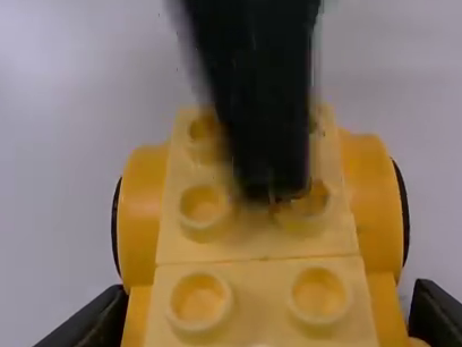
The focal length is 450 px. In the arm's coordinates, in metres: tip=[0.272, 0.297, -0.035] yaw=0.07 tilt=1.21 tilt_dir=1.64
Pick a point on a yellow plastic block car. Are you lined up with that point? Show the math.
Yellow plastic block car: pixel (259, 321)
Where the gripper would land if it went straight down: (272, 308)
Offset right in the picture ≈ -0.001 m
Offset up in the picture ≈ -0.015 m
Picture right, in the arm's axes = (cos(yaw), sin(yaw)) = (cos(0.07), sin(0.07)) = (0.998, 0.070)
Picture up, in the arm's axes = (-sin(yaw), cos(yaw)) = (-0.070, 0.998)
Move = offset right × picture right + offset up × picture up = -0.001 × (0.998, 0.070) + (-0.015) × (-0.070, 0.998) = (0.000, -0.015) m
Target = tip + move = (0.272, 0.297) + (0.000, -0.015) = (0.272, 0.282) m
Length of the move = √(0.000² + (-0.015)²) = 0.015 m
Lined up (within 0.02 m)? 0.015 < 0.02, so yes
